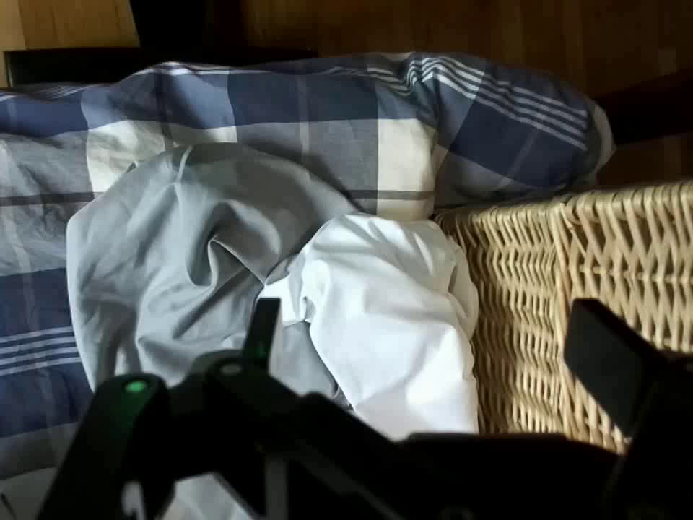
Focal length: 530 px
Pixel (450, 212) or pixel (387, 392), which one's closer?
pixel (387, 392)

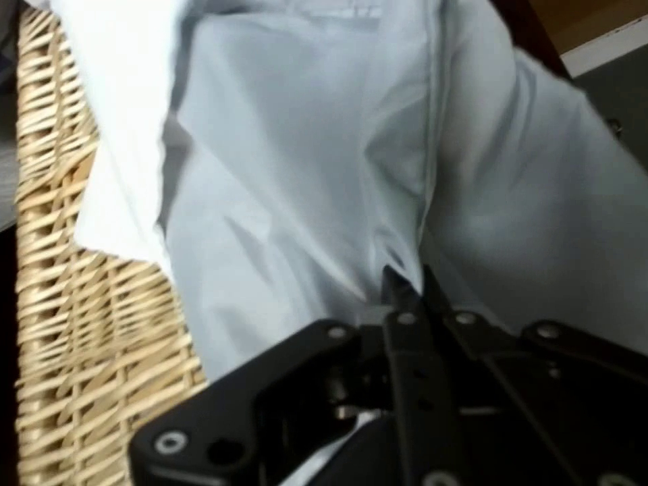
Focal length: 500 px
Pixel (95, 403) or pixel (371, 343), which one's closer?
pixel (371, 343)

